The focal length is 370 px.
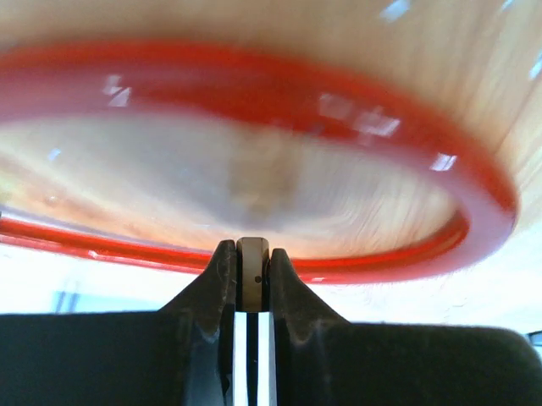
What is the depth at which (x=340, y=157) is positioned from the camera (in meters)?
0.092

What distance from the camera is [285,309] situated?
82 mm

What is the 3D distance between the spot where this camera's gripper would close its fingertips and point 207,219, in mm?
24

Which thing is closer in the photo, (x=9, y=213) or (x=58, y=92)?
(x=58, y=92)

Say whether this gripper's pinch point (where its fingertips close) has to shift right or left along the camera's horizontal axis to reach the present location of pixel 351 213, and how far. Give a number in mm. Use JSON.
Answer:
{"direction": "right", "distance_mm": 34}

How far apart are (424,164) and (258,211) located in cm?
7.0

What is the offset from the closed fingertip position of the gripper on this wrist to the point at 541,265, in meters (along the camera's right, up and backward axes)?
(0.121, -0.006, -0.008)

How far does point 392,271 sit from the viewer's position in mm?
162

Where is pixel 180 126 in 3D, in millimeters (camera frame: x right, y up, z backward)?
(-22, 18, -87)

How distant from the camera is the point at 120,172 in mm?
117

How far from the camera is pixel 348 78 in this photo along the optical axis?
0.063m

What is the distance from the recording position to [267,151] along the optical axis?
0.093 metres

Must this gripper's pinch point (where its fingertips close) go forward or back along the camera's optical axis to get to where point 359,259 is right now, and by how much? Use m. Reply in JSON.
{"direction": "forward", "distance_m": 0.029}

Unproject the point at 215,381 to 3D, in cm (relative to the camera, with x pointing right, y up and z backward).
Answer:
(-1.0, -3.1, -6.2)

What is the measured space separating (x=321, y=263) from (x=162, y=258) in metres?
0.088

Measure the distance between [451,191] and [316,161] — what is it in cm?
3.3

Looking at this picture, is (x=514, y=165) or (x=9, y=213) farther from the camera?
(x=9, y=213)

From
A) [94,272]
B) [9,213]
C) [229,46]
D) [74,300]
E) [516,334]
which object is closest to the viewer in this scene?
[516,334]

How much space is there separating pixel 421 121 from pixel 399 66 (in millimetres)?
14

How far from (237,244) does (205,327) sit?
65 millimetres

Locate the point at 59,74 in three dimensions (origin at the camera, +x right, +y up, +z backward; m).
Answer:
(-0.038, 0.023, -0.064)

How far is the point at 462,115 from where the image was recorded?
0.235 feet

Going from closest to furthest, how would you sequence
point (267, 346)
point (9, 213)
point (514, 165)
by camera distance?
1. point (514, 165)
2. point (267, 346)
3. point (9, 213)

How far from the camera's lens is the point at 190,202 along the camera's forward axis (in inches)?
5.30

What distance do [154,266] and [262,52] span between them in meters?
0.169

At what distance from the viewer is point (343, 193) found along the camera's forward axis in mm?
112
